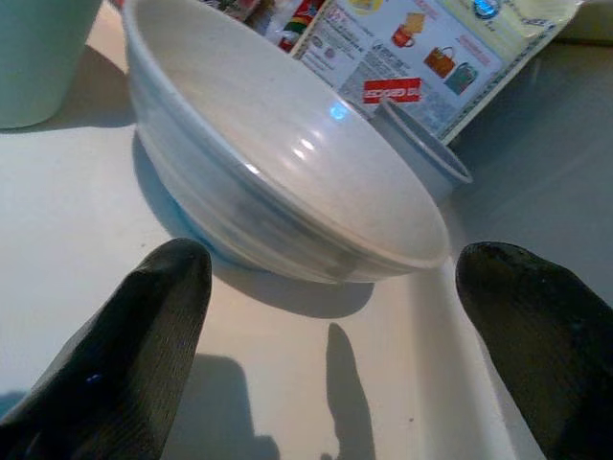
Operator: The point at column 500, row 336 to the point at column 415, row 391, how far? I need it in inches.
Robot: Estimated: 4.7 in.
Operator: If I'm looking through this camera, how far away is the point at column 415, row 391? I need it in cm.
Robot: The depth is 18.9 cm.
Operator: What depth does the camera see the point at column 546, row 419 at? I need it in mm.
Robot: Maybe 71 mm.
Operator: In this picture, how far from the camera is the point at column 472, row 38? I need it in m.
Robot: About 0.274 m.
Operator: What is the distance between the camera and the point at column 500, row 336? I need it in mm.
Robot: It's 85 mm away.
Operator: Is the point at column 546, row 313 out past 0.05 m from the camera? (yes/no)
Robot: Yes
